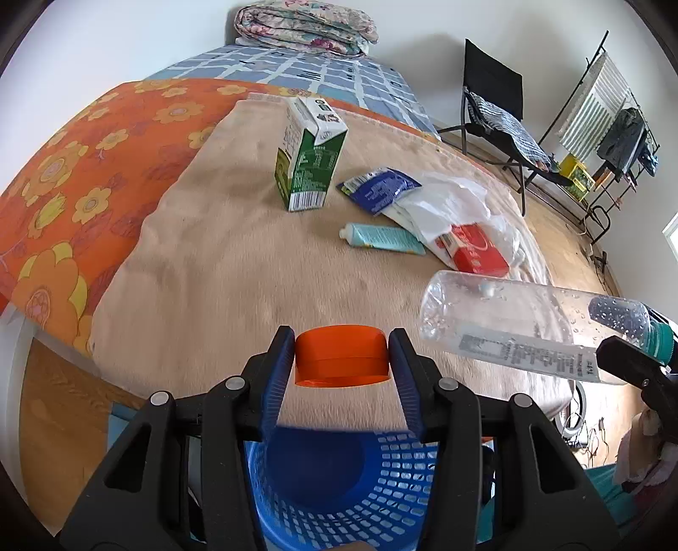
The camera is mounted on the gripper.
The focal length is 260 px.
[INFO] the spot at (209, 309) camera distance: 195mm
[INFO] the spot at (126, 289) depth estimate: 177mm
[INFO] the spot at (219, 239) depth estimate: 230mm
